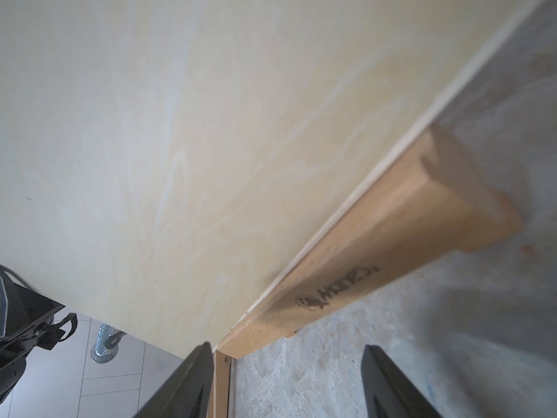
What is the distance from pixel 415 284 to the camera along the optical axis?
0.101 m

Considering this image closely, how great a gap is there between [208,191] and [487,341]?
104 millimetres

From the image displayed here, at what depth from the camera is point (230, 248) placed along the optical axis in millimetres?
93

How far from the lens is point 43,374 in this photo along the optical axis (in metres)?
0.563

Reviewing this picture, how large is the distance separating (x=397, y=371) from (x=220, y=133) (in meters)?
0.085

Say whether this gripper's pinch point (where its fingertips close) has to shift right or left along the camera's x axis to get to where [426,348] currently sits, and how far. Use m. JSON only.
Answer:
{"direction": "right", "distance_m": 0.058}

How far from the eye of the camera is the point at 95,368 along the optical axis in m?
0.607

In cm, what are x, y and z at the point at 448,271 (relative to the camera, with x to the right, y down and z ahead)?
(6.7, 2.3, 8.8)

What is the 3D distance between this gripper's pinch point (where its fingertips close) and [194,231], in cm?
5.9

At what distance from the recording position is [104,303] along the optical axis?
193mm

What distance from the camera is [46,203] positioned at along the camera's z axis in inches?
4.86

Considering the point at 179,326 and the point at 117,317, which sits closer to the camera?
the point at 179,326

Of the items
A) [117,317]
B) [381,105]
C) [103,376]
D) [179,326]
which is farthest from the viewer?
[103,376]

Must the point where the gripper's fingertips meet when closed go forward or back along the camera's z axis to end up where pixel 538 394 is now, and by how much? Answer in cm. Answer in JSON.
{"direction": "back", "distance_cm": 3.1}

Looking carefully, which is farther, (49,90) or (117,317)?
(117,317)

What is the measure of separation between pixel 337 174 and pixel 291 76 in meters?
0.023

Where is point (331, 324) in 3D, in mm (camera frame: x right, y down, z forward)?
(36, 74, 156)

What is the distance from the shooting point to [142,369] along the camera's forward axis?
0.648 meters

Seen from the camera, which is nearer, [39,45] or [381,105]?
[381,105]

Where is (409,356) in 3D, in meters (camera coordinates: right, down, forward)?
(0.059, 0.061, 0.100)

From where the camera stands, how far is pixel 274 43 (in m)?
0.046

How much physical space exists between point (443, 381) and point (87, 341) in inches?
32.00

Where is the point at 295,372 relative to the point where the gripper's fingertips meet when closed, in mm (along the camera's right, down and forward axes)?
(11, 77, 103)

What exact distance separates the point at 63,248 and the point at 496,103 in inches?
9.33

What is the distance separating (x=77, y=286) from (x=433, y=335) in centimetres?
24.4

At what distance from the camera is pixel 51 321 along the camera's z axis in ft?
0.975

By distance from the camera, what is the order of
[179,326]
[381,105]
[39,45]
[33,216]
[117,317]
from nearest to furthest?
[381,105] → [39,45] → [33,216] → [179,326] → [117,317]
